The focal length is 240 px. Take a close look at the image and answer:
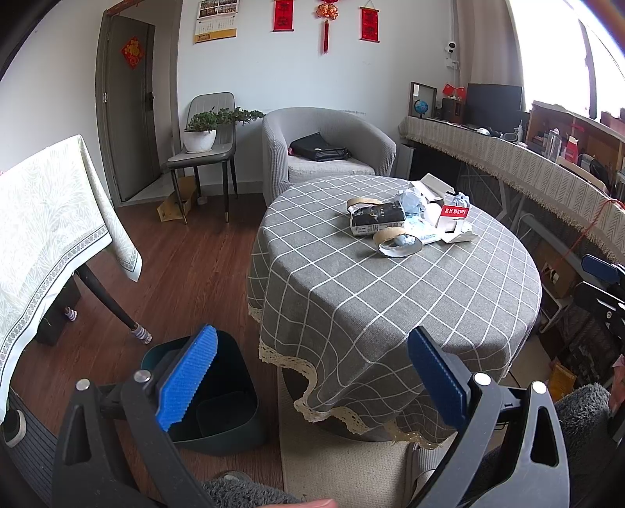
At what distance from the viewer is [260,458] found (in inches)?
17.53

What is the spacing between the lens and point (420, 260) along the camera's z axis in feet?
0.91

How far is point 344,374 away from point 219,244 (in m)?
1.13

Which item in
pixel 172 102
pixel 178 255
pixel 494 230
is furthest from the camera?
pixel 172 102

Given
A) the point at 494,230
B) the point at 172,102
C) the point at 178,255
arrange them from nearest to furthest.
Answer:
the point at 494,230 → the point at 178,255 → the point at 172,102

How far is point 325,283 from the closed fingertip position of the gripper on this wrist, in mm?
110

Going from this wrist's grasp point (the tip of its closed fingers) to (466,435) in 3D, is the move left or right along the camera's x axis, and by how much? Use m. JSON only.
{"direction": "right", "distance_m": 0.041}

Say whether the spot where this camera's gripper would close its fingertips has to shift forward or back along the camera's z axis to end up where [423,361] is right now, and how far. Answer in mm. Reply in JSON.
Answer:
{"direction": "back", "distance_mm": 41}

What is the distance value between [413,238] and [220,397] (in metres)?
0.64

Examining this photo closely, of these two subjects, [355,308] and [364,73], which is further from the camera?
[364,73]

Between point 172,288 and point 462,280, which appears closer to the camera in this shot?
point 462,280

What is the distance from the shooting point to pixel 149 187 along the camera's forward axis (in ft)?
6.62

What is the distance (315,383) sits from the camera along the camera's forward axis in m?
0.27

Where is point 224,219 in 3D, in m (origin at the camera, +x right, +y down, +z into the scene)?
(-0.544, -0.252, 1.441)

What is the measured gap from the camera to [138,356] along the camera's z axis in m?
0.64

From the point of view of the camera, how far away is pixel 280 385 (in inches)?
24.85

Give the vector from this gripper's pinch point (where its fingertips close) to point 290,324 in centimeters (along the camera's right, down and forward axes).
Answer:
(-2.3, 3.9, 13.2)

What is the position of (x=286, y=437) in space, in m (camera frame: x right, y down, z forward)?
(-0.062, 0.467, 0.501)

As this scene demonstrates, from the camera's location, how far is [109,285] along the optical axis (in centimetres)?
89.5

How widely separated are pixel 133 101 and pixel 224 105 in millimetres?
1354

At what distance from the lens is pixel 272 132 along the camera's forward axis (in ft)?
3.37

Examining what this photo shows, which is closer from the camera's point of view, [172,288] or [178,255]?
[172,288]

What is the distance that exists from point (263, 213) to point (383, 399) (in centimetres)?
140.3

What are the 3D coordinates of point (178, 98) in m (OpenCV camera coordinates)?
(-0.974, -1.187, 1.276)

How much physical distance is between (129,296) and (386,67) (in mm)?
2141

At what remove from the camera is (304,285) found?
0.23 meters

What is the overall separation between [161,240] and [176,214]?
28.5 cm
